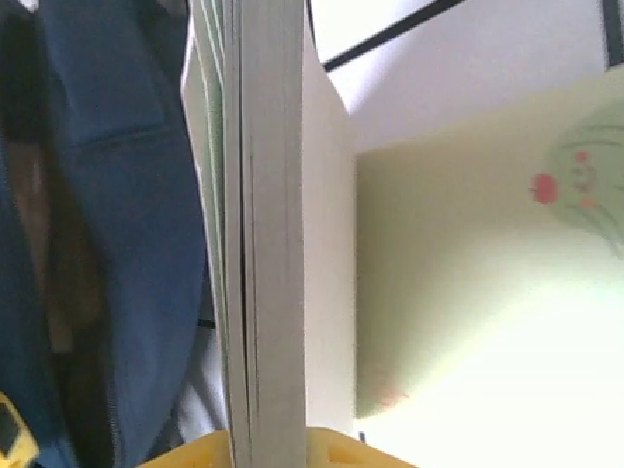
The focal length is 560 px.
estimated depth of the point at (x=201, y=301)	24.8 cm
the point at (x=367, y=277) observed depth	19.1 cm
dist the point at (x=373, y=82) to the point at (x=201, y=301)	12.5 cm
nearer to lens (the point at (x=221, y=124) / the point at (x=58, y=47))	the point at (x=221, y=124)
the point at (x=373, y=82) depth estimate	18.0 cm
